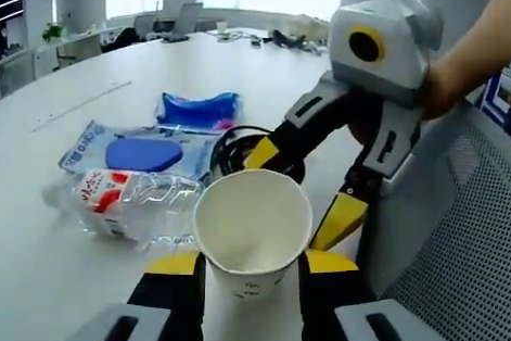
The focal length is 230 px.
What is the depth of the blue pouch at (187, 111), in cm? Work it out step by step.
True size ≈ 12.9 cm
Opposite edges: (158, 111), (238, 111)
Apparent size = 238 - 158 = 80 px
Distance from the camera = focal length * true size / apparent size = 230 * 12.9 / 80 = 37.1 cm
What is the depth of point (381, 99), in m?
0.148
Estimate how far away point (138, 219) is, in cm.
16.3
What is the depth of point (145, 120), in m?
0.367
